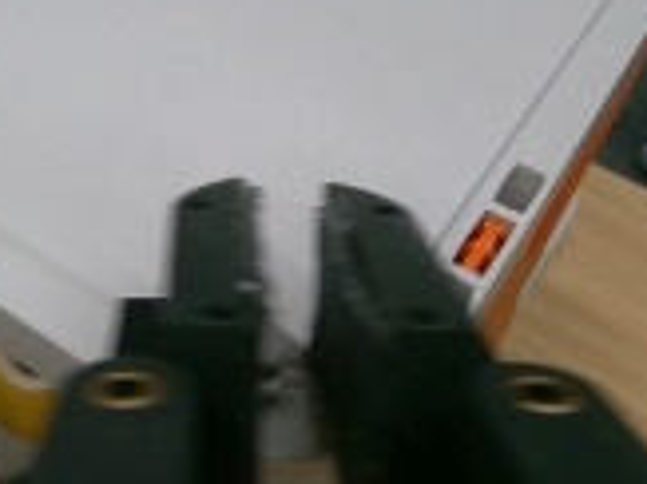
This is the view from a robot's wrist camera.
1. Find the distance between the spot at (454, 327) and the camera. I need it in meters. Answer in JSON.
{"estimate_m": 0.077}
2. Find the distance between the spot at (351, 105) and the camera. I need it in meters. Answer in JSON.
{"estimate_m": 0.149}
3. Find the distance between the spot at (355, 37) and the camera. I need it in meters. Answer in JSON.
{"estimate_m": 0.162}
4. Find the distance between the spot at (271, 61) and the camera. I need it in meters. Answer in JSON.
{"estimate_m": 0.155}
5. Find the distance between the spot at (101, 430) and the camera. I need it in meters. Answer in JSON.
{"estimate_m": 0.063}
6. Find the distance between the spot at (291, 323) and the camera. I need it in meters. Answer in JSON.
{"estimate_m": 0.101}
